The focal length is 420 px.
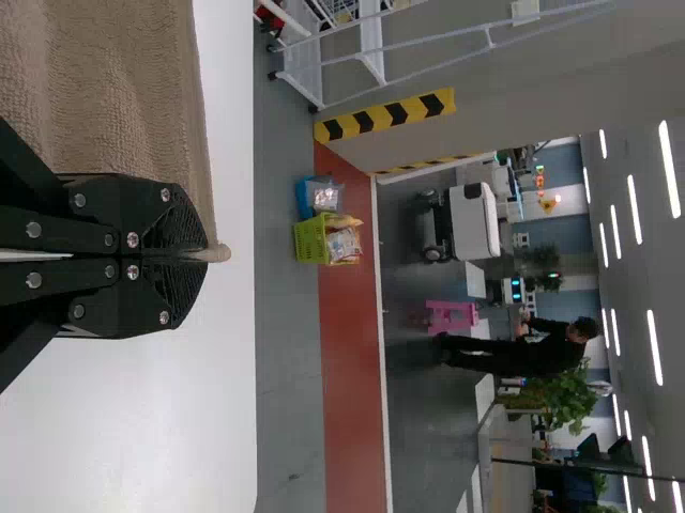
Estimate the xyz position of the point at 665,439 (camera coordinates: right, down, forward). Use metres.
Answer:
(5.331, 3.133, 7.016)

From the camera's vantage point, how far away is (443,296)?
15.968 ft

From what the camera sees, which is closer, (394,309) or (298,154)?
(298,154)

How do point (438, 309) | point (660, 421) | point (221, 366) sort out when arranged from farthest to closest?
point (660, 421), point (438, 309), point (221, 366)

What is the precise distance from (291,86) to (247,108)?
73.08 inches

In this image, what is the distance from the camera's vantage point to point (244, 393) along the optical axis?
1.550 ft

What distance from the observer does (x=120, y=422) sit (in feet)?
1.11

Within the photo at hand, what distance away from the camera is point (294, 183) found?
2.17 m

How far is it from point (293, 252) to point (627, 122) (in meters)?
2.01

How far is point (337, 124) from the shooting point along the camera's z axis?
2350mm

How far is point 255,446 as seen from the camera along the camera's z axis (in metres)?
0.48

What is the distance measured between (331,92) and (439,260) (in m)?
2.46

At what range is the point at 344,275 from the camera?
258.7 cm

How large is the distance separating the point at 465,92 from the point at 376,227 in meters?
1.29

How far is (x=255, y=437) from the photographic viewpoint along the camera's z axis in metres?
0.48

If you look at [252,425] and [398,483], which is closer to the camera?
[252,425]

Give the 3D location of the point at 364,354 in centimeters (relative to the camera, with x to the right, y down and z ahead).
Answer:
(11.0, 65.2, 273.4)

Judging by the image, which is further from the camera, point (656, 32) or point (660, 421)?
point (660, 421)

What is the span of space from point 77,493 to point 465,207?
4.06 m

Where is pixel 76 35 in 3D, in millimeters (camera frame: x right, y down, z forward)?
(-203, -164, 312)

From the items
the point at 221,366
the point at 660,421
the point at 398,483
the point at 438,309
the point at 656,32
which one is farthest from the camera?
the point at 660,421

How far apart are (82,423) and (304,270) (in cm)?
185.5

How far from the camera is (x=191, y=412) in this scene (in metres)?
0.40
